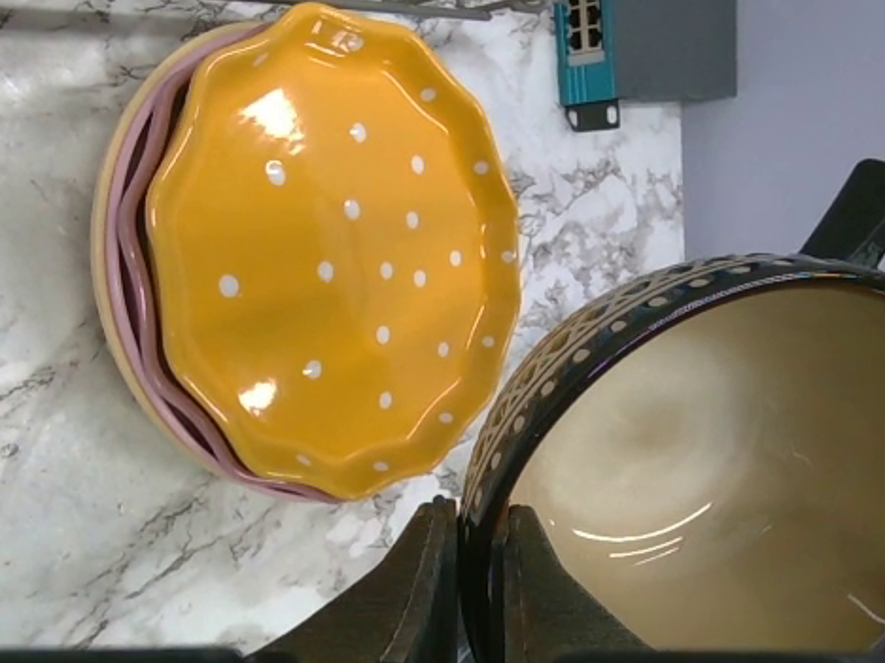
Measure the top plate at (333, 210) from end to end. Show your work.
Physical size: about 19.1 cm
Endpoints: (306, 5), (365, 493)
Size in the image = sqrt((365 - 306)^2 + (493 - 5)^2) = 492 px
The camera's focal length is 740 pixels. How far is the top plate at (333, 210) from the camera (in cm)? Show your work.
Depth = focal length * physical size / size in the image = 740 * 19.1 / 492 = 28.7 cm
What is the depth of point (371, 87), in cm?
31.1
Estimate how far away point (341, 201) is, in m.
0.308
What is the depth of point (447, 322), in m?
0.370
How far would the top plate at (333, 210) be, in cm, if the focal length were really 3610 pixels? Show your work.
Depth = focal length * physical size / size in the image = 3610 * 19.1 / 492 = 140.1 cm
